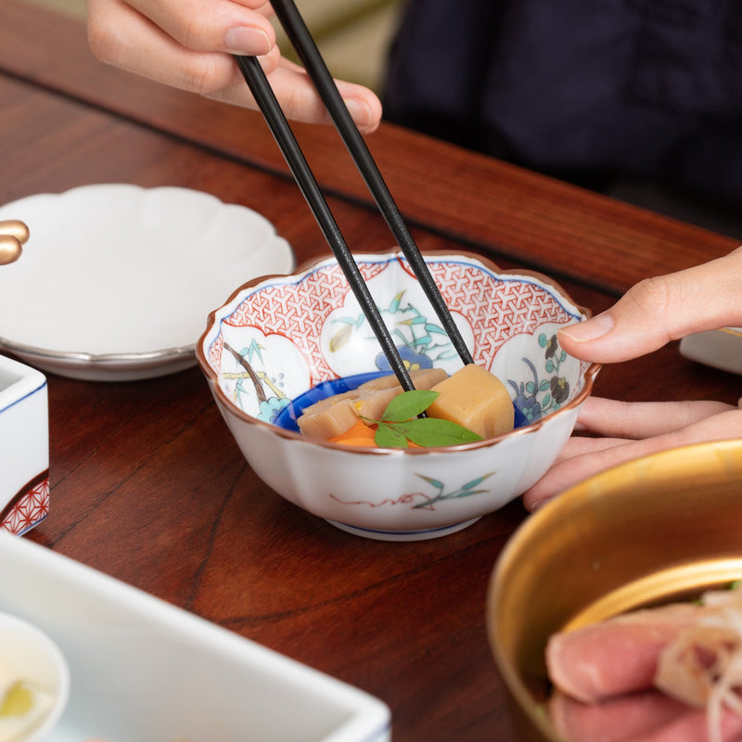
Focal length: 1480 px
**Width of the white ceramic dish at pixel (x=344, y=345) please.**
12.6 centimeters.

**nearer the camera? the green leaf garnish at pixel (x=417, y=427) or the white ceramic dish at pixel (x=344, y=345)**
The green leaf garnish.

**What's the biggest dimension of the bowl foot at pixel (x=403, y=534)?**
4.6 centimeters.

